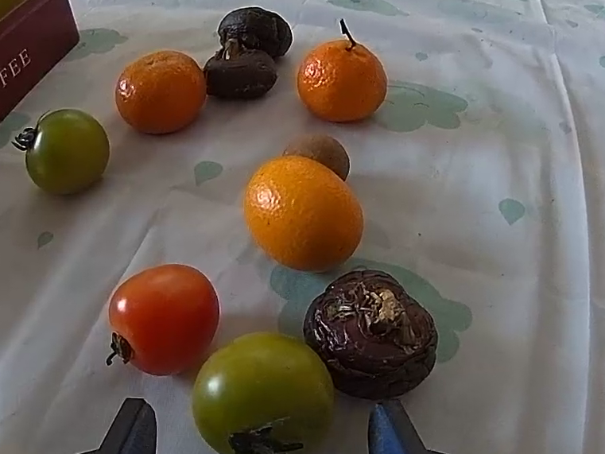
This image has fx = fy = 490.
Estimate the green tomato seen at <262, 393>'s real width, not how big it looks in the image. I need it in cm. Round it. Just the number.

4

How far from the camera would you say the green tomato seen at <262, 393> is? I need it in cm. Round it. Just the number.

11

